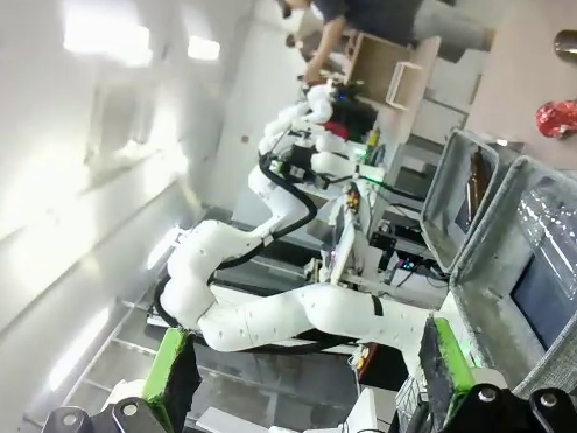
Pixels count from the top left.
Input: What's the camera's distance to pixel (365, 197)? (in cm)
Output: 253.3 centimeters
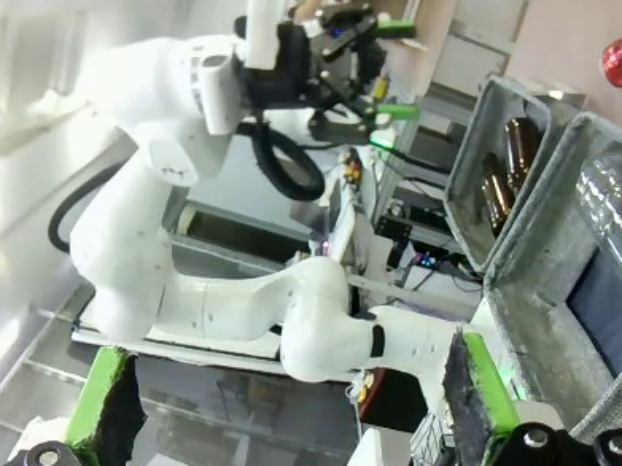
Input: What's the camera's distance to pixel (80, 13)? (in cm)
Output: 320.7 centimeters
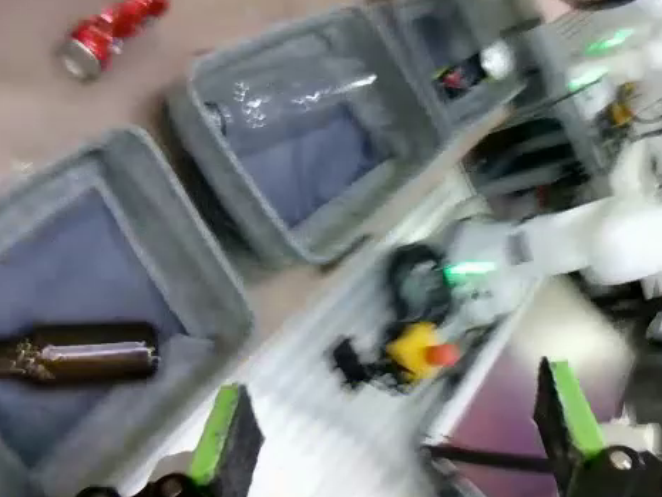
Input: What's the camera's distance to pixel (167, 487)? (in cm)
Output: 9.7 centimeters
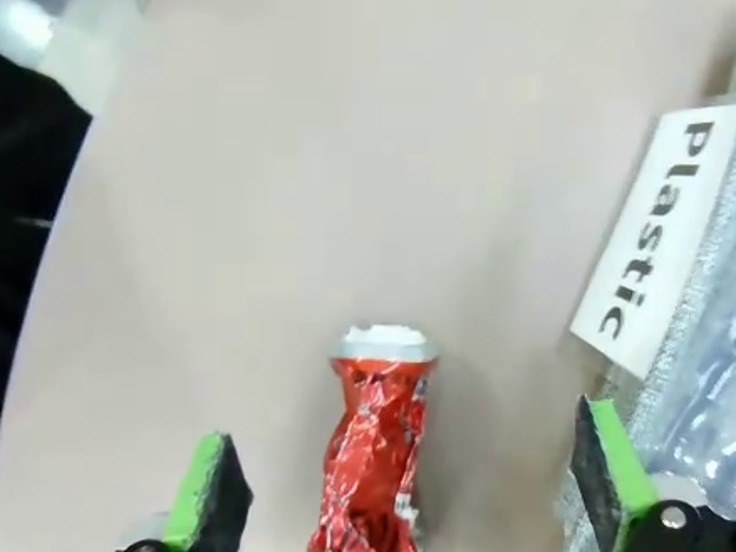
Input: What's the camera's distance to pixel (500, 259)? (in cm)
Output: 28.0 centimeters
